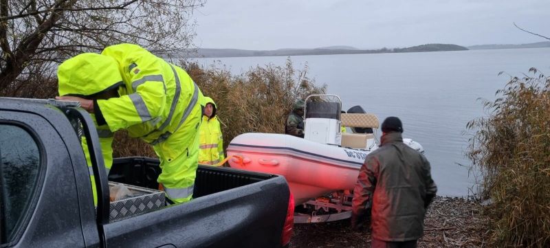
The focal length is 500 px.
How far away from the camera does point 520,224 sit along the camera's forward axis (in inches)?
200

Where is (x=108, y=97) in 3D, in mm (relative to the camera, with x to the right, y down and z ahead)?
(-893, -140, 2682)

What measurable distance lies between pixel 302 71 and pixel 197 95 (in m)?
8.51

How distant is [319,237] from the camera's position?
630cm

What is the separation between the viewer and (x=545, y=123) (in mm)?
5395

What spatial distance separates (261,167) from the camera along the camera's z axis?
564 cm

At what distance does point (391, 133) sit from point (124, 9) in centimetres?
407

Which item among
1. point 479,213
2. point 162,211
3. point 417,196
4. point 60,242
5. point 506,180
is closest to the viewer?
point 60,242

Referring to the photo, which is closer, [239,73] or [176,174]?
[176,174]

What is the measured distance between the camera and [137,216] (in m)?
2.04

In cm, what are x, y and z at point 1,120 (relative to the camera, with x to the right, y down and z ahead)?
(-93, -1, 170)

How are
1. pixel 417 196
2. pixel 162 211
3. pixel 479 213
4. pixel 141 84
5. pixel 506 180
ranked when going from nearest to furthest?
pixel 162 211 → pixel 141 84 → pixel 417 196 → pixel 506 180 → pixel 479 213

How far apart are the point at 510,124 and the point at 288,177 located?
10.8 ft

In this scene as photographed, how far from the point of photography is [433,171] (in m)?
11.6

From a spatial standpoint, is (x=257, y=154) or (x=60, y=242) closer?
(x=60, y=242)

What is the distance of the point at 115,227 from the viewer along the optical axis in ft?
6.32

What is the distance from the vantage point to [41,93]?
6680 mm

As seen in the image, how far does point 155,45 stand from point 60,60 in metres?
1.29

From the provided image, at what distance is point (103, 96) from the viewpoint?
264cm

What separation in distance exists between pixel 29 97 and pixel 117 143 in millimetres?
1418

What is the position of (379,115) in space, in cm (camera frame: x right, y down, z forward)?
(318, -27, 1511)

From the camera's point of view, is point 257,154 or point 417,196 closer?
point 417,196

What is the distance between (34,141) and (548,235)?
4762 mm
